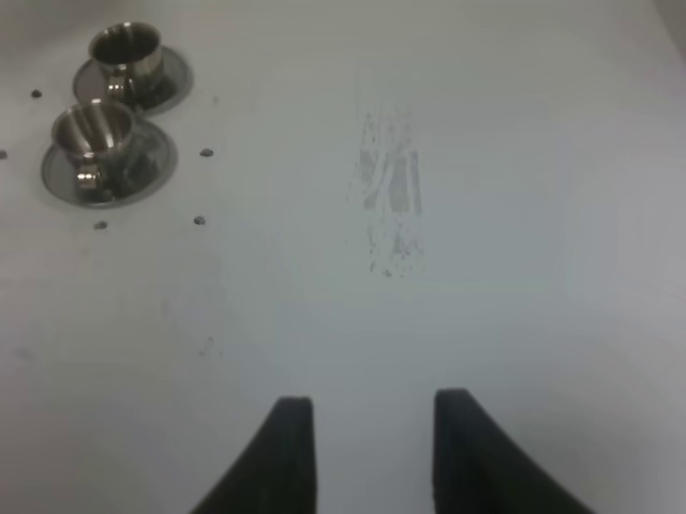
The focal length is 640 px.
distance the point at <363, 171> to the point at <180, 86> (millimetres): 179
camera proximity the point at <180, 86> vs the point at <277, 357>: point at <277, 357>
further back: the point at <363, 171> or the point at <508, 369>: point at <363, 171>
the point at <374, 168>–the point at <94, 339> distance (millimetres): 223
camera proximity the point at <374, 168> vs the point at <94, 339>: point at <94, 339>
est. distance the point at <220, 228> to the point at <277, 357> (millimetres): 109
range to the point at <220, 228> (millimetres): 442
